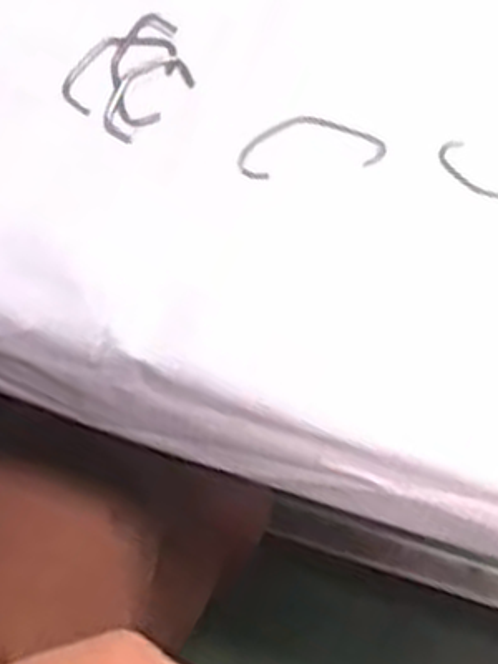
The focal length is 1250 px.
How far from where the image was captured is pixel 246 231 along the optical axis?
15.04 inches

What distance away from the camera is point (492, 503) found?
37.3cm

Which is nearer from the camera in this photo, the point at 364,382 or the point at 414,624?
the point at 364,382

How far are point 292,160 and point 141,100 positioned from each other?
0.052 m

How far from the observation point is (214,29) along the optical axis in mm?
400

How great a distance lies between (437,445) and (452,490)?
0.015m

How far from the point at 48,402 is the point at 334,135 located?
0.125 meters

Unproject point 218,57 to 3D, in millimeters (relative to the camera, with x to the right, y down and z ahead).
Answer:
(-10, -87, 399)

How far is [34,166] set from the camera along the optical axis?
1.279 feet

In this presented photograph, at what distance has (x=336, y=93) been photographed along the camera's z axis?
393mm

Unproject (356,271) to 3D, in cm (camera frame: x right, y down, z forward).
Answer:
(3.3, -1.8, 37.9)

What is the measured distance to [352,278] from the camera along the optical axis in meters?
0.379

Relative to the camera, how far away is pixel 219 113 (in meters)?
0.394

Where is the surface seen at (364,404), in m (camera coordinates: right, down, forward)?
(0.035, 0.022, 0.376)

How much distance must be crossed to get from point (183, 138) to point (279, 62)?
40mm

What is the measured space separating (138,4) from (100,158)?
0.053m

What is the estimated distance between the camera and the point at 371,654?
107.4cm

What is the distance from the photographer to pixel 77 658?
22.4 centimetres

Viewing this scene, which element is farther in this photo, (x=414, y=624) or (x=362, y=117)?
(x=414, y=624)

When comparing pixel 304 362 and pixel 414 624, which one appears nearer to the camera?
pixel 304 362

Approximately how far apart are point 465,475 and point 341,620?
733mm
